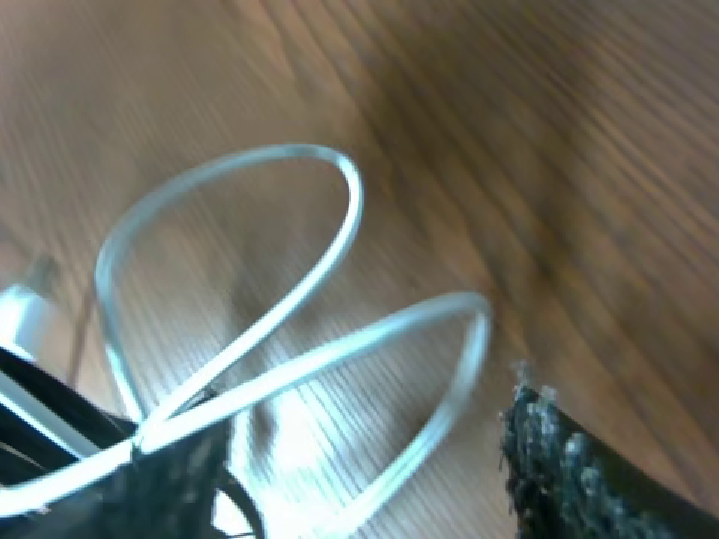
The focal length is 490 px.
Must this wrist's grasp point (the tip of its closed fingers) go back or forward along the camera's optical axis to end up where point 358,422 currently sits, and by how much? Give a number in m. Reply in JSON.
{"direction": "forward", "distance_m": 0.116}

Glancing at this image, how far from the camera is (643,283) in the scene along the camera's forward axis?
0.191 m

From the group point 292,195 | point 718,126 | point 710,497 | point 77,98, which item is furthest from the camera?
point 77,98

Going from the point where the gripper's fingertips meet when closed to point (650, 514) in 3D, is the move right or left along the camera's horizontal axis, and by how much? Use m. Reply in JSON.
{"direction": "right", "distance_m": 0.037}

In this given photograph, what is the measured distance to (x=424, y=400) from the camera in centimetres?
20.5

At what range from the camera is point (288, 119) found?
0.255 m

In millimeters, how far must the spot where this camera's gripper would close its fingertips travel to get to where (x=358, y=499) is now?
125

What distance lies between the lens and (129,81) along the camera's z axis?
0.972ft

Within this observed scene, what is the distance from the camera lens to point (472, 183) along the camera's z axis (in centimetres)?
21.9

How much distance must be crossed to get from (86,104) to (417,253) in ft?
0.781

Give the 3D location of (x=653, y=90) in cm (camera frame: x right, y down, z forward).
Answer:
(12.4, -7.6, 20.5)

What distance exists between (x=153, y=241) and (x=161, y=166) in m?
0.044

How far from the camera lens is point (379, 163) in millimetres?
235

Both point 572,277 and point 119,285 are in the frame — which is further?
point 119,285

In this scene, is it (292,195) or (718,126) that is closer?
(718,126)

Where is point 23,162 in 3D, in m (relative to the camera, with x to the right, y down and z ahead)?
(-0.219, -0.070, 0.309)

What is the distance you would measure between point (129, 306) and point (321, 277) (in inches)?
4.37

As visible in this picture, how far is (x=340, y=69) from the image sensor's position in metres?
0.253

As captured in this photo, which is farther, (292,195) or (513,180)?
(292,195)

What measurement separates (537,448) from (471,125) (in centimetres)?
18.0

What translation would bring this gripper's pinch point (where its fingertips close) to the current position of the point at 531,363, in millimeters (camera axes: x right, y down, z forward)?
(71, 3, 101)

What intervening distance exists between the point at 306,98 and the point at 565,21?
129 mm

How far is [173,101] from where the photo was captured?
0.925ft

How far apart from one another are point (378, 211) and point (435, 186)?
0.029 m

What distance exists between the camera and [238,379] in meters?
0.232

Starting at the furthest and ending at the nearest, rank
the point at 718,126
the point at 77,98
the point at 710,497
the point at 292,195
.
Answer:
the point at 77,98 → the point at 292,195 → the point at 718,126 → the point at 710,497

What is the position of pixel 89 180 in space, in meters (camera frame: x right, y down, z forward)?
(-0.163, -0.054, 0.288)
